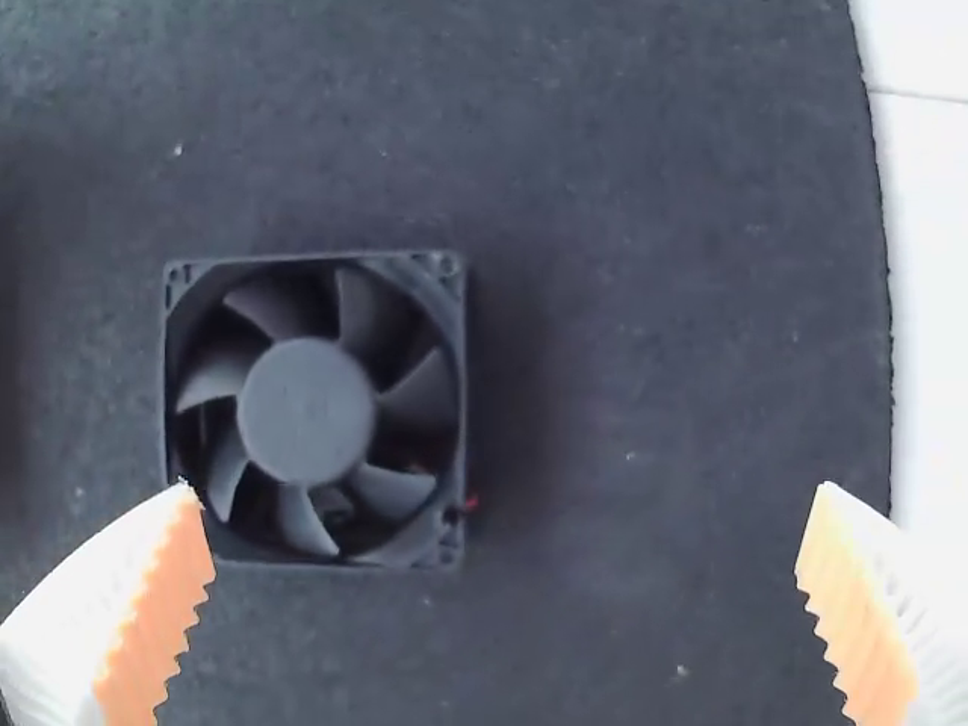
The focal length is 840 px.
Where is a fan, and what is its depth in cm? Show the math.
Position in the image: (313, 419)
Endpoints: (270, 541), (357, 264)
Apparent size = √((357 - 270)² + (541 - 264)²) = 290 px
Actual size ≈ 8.8 cm
Depth = focal length · actual size / apparent size = 840 · 8.8 / 290 = 25.5 cm
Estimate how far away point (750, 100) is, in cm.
26.6
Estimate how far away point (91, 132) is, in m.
0.266
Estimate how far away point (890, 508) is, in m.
0.270
